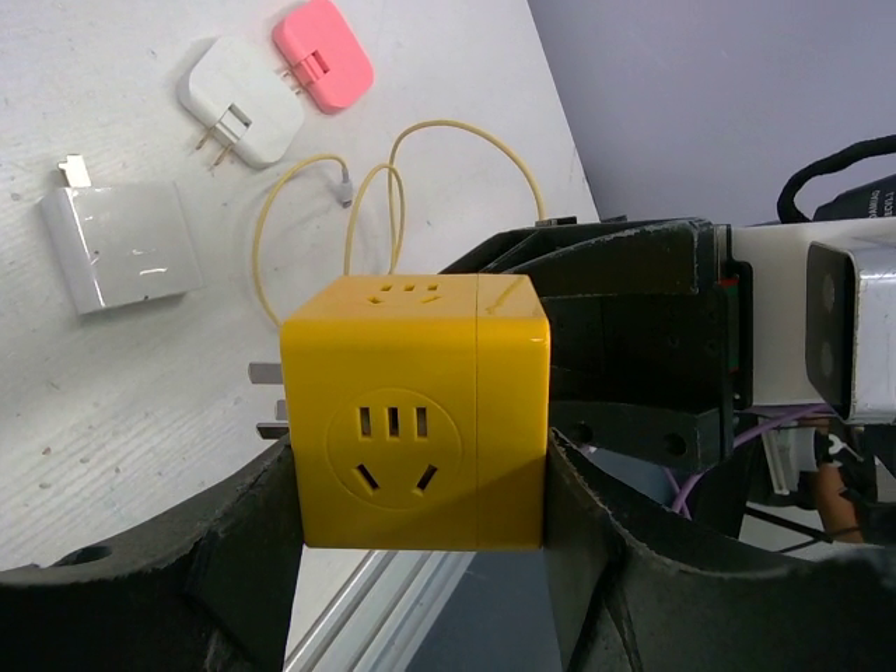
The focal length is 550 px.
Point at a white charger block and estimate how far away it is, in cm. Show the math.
Location: (128, 251)
Opposite edges: (108, 187), (132, 302)
Size in the image = sqrt((132 - 108)^2 + (302 - 187)^2) = 117 px
Physical size: about 5.4 cm
Distance from the camera = focal length * physical size / size in the image = 550 * 5.4 / 117 = 25.4 cm
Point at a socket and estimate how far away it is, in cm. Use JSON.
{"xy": [413, 412], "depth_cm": 11.7}
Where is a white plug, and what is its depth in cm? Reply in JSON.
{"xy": [241, 102], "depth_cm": 31.7}
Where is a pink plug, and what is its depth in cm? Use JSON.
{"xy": [325, 53], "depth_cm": 36.5}
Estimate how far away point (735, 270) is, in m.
0.170
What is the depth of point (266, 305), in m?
0.336
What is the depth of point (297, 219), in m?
0.360
